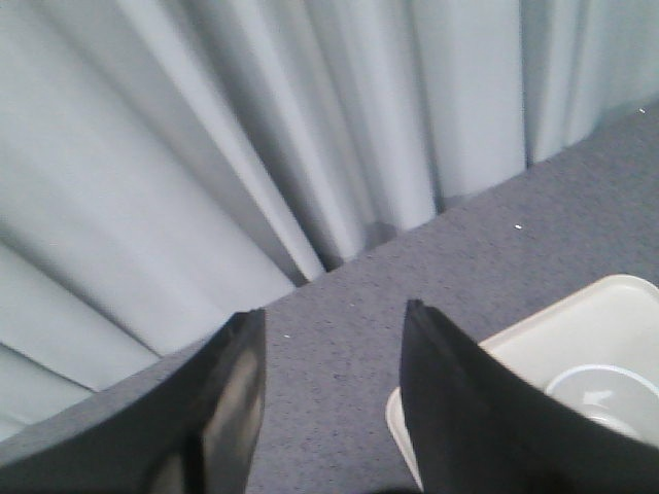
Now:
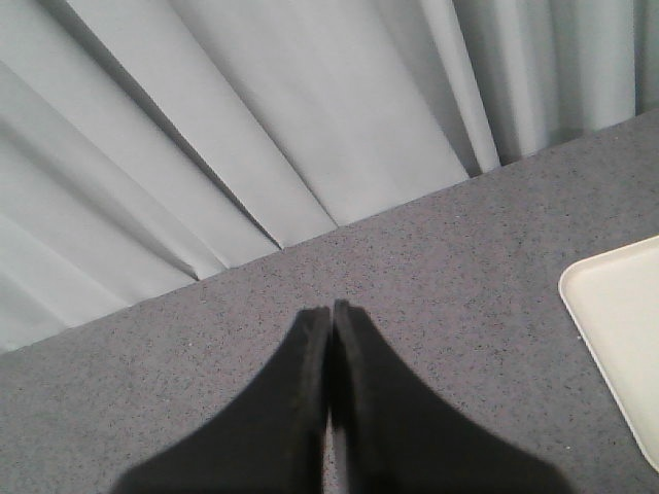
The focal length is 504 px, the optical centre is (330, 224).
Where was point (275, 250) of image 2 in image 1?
[88, 396]
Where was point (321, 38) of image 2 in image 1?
[105, 182]
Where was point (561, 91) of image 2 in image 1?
[370, 196]
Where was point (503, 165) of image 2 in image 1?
[326, 271]
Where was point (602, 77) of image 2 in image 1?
[403, 188]
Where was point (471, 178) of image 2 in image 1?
[296, 288]
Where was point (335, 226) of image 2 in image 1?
[157, 358]
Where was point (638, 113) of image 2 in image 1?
[439, 212]
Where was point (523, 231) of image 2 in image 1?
[350, 348]
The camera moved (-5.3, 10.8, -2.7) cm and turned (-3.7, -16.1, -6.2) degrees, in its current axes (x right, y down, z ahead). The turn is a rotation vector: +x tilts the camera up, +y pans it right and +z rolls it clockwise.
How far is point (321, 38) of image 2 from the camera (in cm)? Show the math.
Match in image 1: (105, 182)
Lens distortion: small
With the camera's turn undone = (105, 182) rotated by (3.7, 16.1, 6.2) degrees = (265, 138)
Parallax in y = 138 − 38 = 100 px
Pixels from centre = 138 − 224 = -86 px
Depth = (focal length × move down − pixels from centre × move ahead) / parallax = (504 × 10.8 − (-86) × (-2.7)) / 100 = (5443.2 − 232.2) / 100 = 5211 / 100 = 52.1 cm
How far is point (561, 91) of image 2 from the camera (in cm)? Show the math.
Match in image 1: (370, 196)
Lens distortion: small
With the camera's turn undone = (370, 196) rotated by (3.7, 16.1, 6.2) degrees = (525, 173)
Parallax in y = 173 − 91 = 82 px
Pixels from centre = 173 − 224 = -51 px
Depth = (focal length × move down − pixels from centre × move ahead) / parallax = (504 × 10.8 − (-51) × (-2.7)) / 82 = (5443.2 − 137.7) / 82 = 5305.5 / 82 = 64.7 cm
